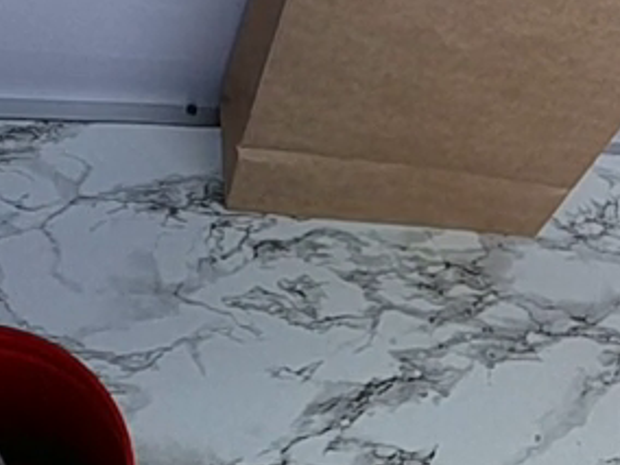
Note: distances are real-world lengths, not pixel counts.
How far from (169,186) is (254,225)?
0.067 metres

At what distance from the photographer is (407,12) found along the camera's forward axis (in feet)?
1.304

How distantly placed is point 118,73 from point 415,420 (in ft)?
1.114

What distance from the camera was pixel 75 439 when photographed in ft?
0.962

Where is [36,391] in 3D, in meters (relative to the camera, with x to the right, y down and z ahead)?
(-0.111, 0.062, 0.279)

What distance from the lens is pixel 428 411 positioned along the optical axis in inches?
18.26

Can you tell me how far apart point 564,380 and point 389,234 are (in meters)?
0.170

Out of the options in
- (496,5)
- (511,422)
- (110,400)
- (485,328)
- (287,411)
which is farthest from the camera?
(485,328)

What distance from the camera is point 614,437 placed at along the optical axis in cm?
48.5

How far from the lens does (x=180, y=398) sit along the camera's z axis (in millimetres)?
426

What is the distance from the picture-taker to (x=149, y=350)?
1.442ft

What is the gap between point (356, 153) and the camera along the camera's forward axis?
1.617 ft

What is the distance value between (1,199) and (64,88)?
121mm

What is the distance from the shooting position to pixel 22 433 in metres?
0.302

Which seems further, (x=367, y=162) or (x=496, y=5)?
(x=367, y=162)

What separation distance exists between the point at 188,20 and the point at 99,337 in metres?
0.240

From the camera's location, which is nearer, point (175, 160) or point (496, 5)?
point (496, 5)

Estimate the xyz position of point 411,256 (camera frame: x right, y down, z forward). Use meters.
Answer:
(0.075, 0.018, 0.545)

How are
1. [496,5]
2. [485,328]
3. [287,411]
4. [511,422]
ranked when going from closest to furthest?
[496,5], [287,411], [511,422], [485,328]

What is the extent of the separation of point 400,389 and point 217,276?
14.1 centimetres

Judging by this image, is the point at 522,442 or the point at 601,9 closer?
the point at 601,9

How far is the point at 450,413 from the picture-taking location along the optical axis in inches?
18.35

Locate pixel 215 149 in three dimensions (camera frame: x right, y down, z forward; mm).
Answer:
(-73, -62, 559)
